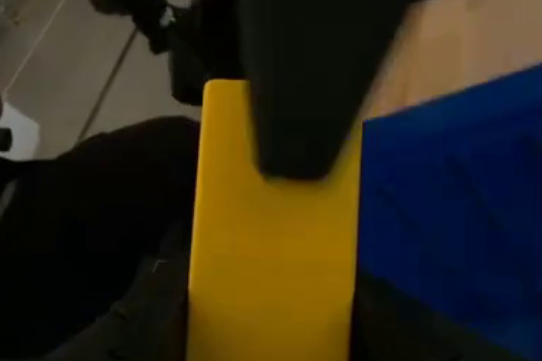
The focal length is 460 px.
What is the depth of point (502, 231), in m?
0.21
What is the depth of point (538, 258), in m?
0.23
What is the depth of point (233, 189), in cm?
8.7
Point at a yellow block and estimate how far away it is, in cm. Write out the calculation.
Pixel: (275, 227)
Edge pixels: (193, 244), (354, 256)
Apparent span = sqrt((354 - 193)^2 + (256 - 244)^2) = 161 px
True span ≈ 2.9 cm
Distance = focal length * true span / apparent span = 460 * 2.9 / 161 = 8.3 cm
